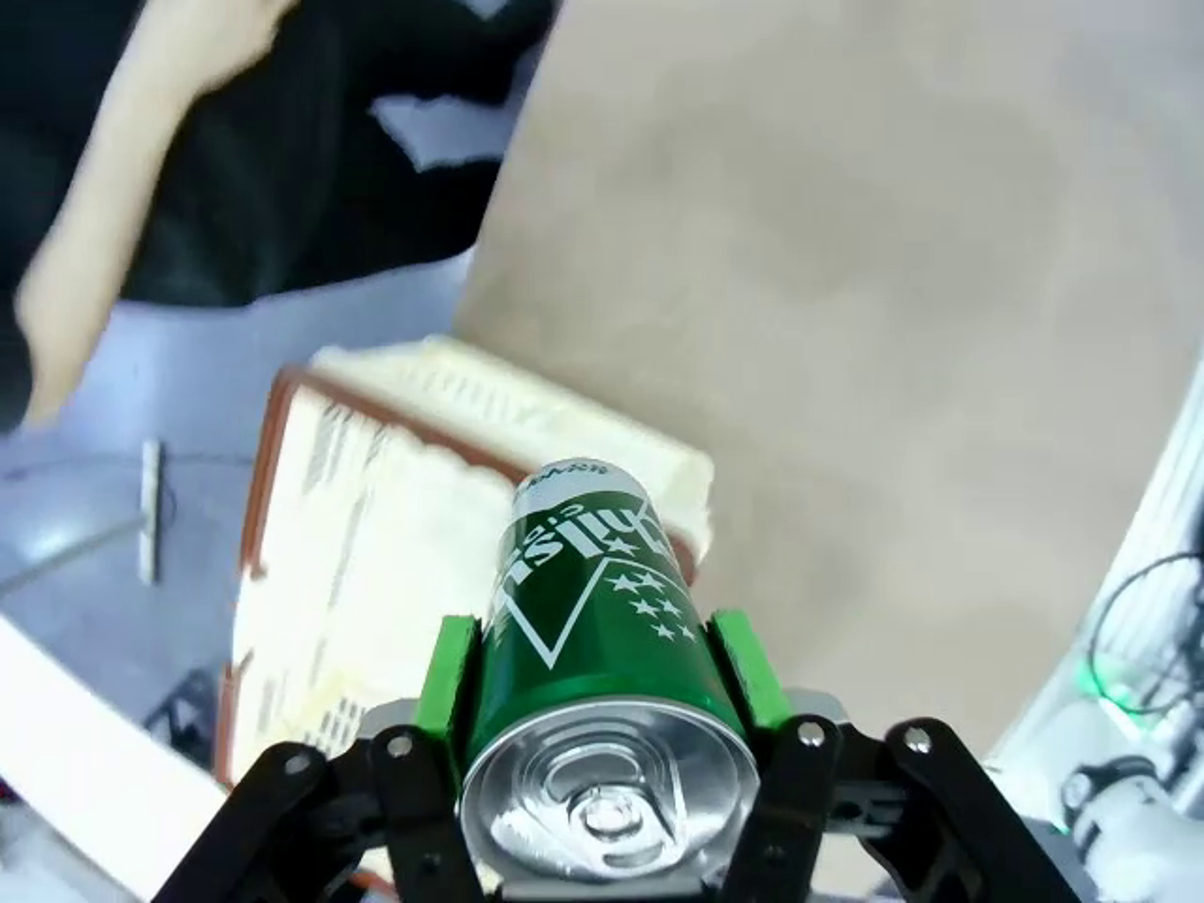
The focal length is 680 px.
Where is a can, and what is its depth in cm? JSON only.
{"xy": [612, 770], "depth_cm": 10.4}
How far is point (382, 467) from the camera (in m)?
0.54
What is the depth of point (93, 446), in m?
1.75
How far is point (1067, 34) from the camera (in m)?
0.37
